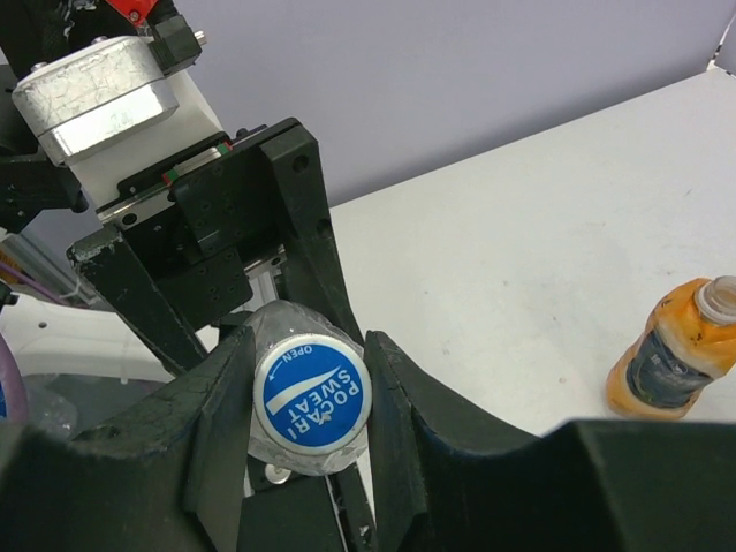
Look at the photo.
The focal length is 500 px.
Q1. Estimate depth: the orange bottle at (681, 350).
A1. 390 mm

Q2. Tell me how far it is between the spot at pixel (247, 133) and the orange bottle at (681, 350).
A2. 354 mm

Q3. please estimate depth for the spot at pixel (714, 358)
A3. 381 mm

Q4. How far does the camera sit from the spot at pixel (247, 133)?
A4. 209 mm

